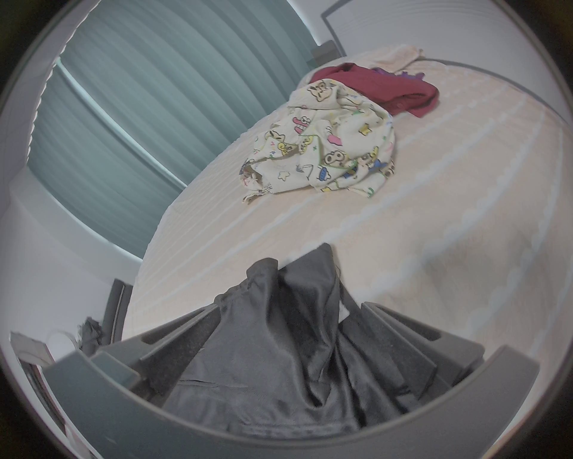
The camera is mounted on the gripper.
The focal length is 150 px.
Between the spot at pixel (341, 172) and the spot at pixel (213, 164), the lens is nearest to the spot at pixel (341, 172).
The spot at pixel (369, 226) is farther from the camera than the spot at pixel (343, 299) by 0.025 meters.
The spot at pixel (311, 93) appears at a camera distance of 0.212 meters.
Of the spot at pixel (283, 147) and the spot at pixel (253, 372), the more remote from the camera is the spot at pixel (283, 147).
